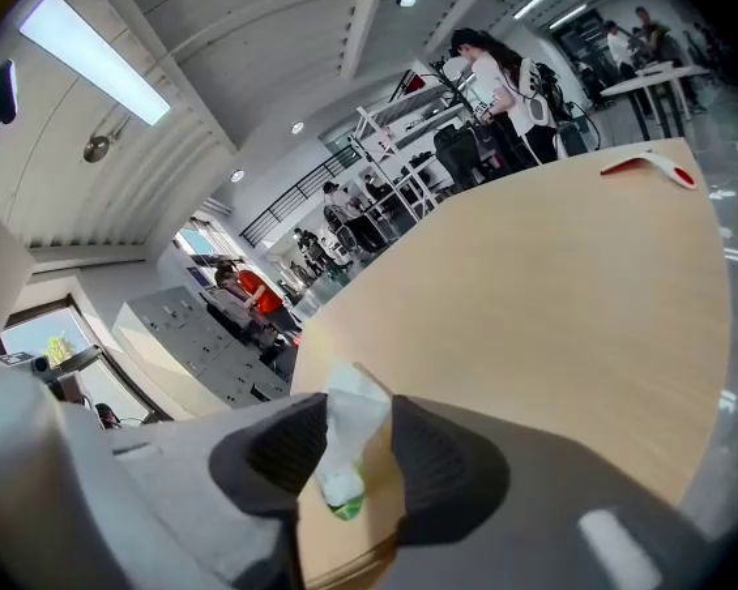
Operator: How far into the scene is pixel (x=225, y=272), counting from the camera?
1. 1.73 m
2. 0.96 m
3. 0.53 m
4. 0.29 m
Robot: 1.
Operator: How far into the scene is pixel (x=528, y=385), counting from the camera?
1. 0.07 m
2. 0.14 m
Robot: 2.
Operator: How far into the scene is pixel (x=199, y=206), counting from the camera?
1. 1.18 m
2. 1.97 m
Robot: 2.
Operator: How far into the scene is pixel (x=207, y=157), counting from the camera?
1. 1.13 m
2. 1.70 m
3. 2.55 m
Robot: 2.
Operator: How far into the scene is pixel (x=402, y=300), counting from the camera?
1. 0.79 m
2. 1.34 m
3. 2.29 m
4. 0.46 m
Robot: 4.
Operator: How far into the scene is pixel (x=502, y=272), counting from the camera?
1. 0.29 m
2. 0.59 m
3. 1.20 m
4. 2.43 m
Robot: 1.
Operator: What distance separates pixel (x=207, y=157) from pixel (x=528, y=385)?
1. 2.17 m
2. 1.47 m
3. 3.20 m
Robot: 3.
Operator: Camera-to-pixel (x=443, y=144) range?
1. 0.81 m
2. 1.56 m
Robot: 2.
